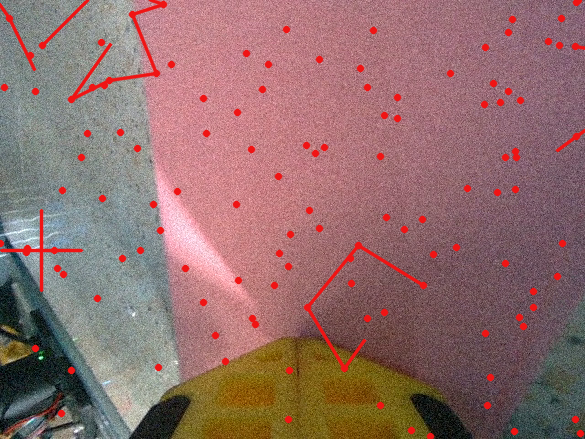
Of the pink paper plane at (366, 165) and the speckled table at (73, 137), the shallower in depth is the pink paper plane.
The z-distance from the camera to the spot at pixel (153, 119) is 12.4 centimetres.
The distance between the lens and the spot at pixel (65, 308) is 32.3 centimetres.
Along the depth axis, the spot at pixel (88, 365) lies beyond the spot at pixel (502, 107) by 26.0 centimetres.
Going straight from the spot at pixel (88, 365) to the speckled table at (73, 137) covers 21.6 centimetres.
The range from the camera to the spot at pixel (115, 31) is 13.0 centimetres.
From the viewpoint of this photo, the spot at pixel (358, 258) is 7.6 centimetres away.
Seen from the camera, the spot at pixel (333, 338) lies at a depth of 8.7 centimetres.
